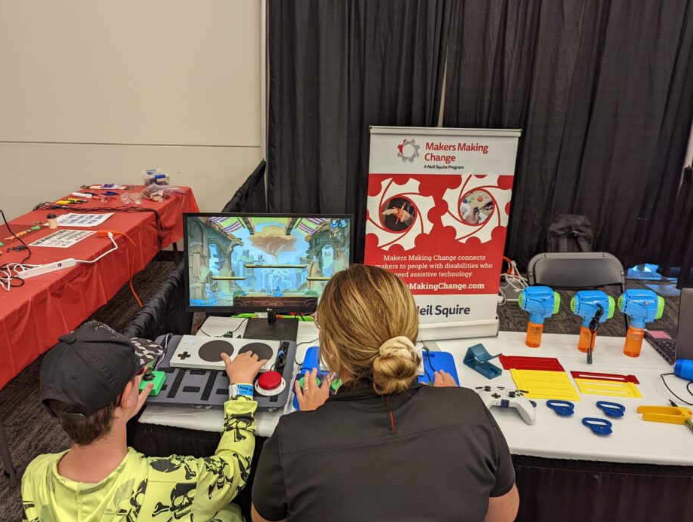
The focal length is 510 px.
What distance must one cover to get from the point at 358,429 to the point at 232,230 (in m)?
0.97

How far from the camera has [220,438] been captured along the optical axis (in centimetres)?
133

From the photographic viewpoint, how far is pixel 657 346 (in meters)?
1.86

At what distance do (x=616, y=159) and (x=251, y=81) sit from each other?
2.88m

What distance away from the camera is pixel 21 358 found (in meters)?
2.00

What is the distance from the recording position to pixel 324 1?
141 inches

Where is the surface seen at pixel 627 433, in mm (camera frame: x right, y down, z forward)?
(783, 481, 1426)

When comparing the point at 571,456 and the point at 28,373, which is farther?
the point at 28,373

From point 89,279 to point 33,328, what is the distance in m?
0.48

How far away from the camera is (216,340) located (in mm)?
1621

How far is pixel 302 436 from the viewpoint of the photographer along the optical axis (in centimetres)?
93

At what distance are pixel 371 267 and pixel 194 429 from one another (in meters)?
0.73

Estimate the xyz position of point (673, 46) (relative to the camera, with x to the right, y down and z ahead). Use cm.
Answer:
(232, -153, 369)

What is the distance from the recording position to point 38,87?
407 cm

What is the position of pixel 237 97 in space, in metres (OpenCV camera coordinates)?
(-0.87, -1.30, 4.04)

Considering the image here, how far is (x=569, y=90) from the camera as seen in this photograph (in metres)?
3.79

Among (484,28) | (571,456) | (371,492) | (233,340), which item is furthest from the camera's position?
(484,28)

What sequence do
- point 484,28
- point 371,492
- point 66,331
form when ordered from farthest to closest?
point 484,28
point 66,331
point 371,492

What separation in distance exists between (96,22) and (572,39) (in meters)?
3.57

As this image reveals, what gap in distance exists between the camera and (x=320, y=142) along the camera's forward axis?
3.88m

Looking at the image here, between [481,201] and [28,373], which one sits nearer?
[481,201]

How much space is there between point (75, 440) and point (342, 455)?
541 mm

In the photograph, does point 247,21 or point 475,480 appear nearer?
point 475,480
